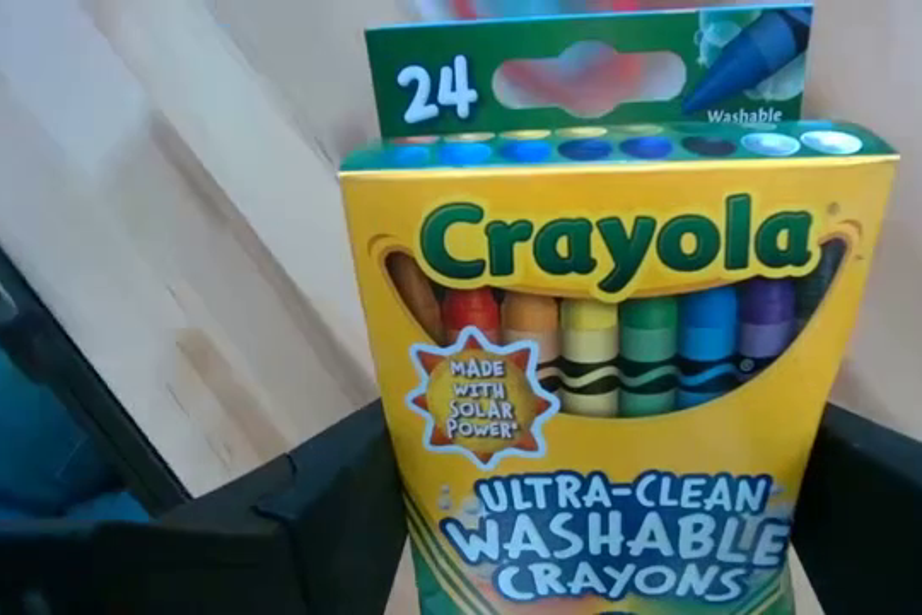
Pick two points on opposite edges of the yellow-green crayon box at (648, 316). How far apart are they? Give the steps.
Real size ≈ 6.5 cm
Endpoints: (366, 316), (854, 316)
Apparent size = 854 - 366 = 488 px
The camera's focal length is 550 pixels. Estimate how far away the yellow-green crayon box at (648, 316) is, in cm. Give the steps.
Depth = focal length × real size / apparent size = 550 × 6.5 / 488 = 7.3 cm
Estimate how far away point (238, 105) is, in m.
0.198
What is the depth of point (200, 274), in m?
0.209
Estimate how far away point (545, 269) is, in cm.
6.9
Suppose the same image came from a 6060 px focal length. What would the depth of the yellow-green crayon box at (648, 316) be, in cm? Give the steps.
Depth = focal length × real size / apparent size = 6060 × 6.5 / 488 = 80.7 cm
